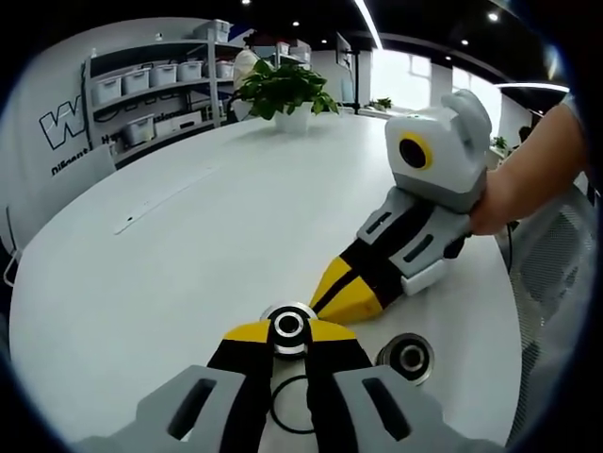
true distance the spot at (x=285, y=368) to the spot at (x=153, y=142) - 223.2 centimeters
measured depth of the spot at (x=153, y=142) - 148.3 centimeters
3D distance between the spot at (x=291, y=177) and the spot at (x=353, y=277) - 25.6 centimeters
